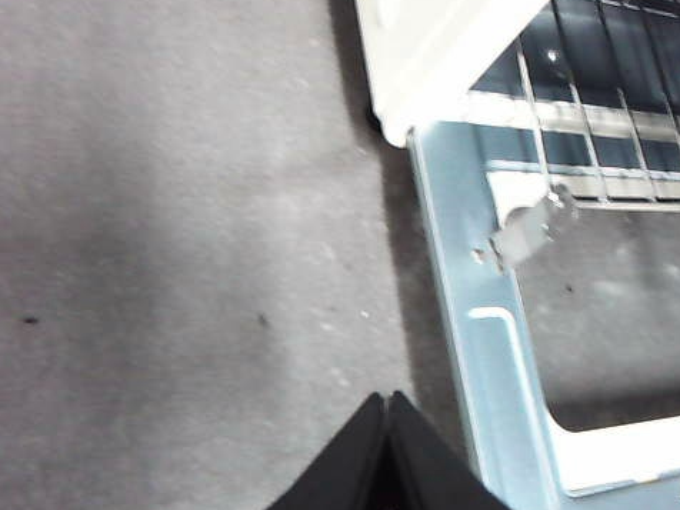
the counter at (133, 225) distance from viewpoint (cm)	24.1
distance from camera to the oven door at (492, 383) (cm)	21.9
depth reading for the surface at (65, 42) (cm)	25.9
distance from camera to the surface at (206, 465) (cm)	21.9
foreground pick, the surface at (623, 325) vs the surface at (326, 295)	surface at (326, 295)
